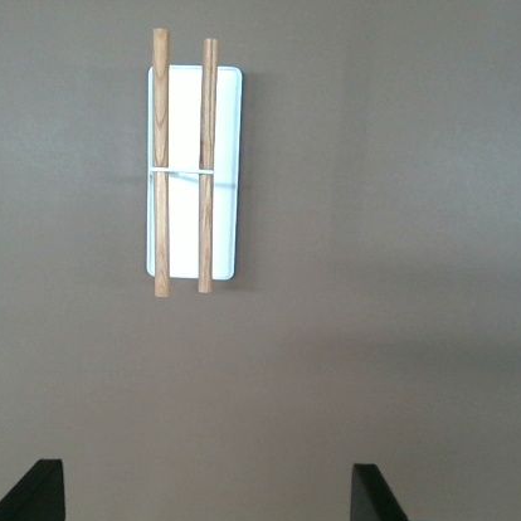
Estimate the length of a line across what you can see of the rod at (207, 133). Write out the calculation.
Actual span ~ 24.0 cm
Edges: (204, 292), (210, 38)
Span in pixels = sqrt((210 - 204)**2 + (292 - 38)**2) = 254 px
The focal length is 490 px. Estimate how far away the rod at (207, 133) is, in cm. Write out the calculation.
Depth = focal length * actual span / span in pixels = 490 * 24.0 / 254 = 46.3 cm
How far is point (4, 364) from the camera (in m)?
0.630
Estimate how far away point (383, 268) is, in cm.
59.0
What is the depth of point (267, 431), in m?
0.636
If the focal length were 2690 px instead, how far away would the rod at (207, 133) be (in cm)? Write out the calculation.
Depth = focal length * actual span / span in pixels = 2690 * 24.0 / 254 = 254.2 cm
